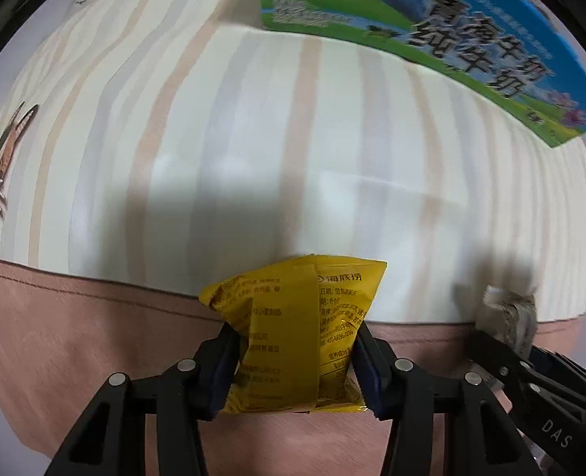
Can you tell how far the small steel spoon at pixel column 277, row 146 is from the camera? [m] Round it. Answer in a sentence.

I can't answer that: there isn't a small steel spoon in the photo.

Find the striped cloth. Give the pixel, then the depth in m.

column 252, row 162, 0.12 meters

